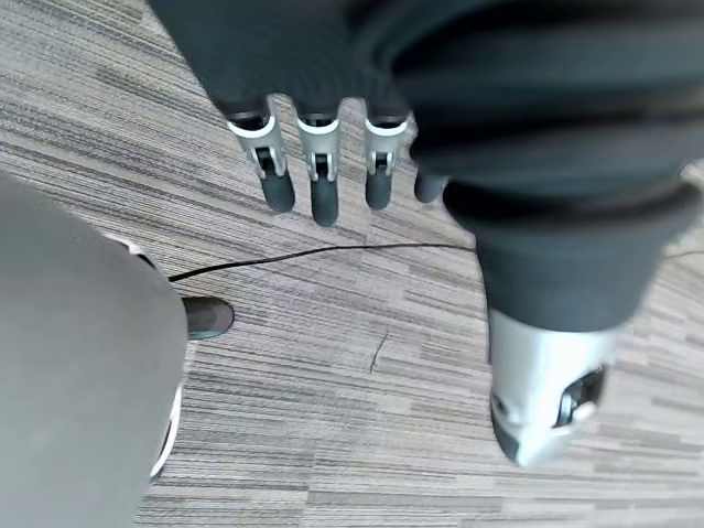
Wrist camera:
The offset in depth of the point at (119,212) relative to the point at (527,265) is 18.0 inches.
The point at (226,40) and the point at (45,427) are 6.0 inches apart.
Between the point at (582,386) and the point at (45,427), the more distant from the lens is the point at (45,427).
